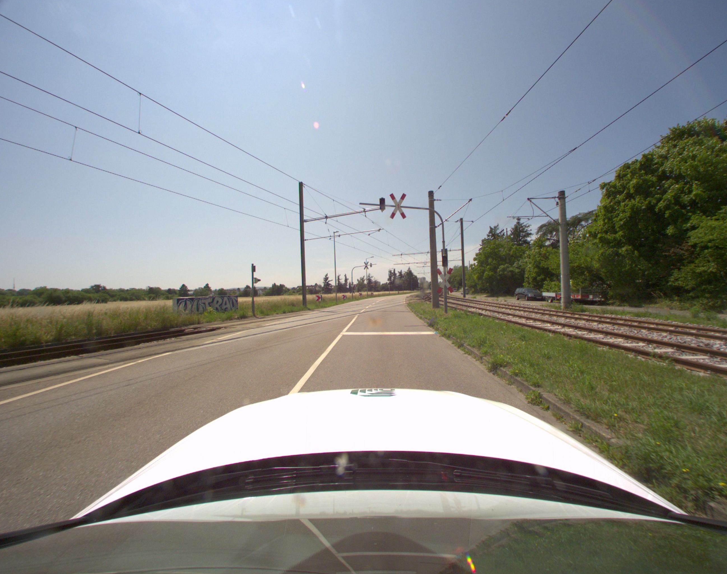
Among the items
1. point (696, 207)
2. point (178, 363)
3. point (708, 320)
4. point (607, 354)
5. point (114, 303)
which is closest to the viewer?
point (607, 354)

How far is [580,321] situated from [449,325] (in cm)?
663

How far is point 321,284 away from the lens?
25.5 meters

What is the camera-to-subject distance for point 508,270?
43.0 metres

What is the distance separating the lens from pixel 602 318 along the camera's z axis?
12.3 meters

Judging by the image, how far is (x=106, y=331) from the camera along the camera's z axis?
1063 cm

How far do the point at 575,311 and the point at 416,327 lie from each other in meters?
11.2

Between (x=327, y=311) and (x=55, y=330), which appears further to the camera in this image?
(x=327, y=311)

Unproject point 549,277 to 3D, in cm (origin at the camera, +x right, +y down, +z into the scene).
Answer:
(2267, -121, 3284)

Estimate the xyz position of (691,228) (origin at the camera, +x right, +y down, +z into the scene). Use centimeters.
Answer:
(1879, -334, 1525)

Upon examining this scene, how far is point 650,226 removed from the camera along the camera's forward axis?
17516 mm

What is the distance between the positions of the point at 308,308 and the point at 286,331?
1260 cm

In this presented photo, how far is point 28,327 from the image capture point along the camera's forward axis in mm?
8776

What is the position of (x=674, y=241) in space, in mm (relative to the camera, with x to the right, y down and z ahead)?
(18767, -2710, 16073)

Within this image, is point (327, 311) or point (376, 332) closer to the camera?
point (376, 332)

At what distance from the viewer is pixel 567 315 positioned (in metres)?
14.3

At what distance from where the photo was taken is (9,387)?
4523 millimetres

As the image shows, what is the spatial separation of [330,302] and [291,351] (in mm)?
23597

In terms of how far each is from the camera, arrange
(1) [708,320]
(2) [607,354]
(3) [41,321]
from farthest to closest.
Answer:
(3) [41,321] → (1) [708,320] → (2) [607,354]

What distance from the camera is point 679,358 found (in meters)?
4.83

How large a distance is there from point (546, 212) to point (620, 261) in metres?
7.82

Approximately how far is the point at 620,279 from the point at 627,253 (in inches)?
78.8

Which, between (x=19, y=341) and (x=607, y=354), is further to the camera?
(x=19, y=341)
